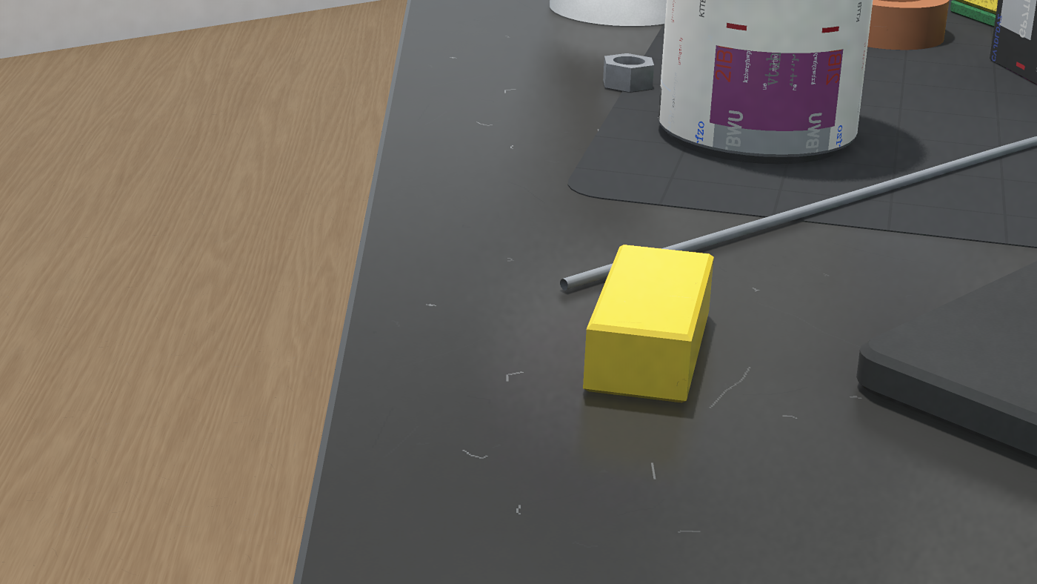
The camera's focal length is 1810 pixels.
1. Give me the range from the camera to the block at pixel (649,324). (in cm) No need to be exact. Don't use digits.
forty-seven centimetres
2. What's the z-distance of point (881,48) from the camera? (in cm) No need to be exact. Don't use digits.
eighty centimetres
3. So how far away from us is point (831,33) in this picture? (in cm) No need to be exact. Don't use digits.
sixty-three centimetres
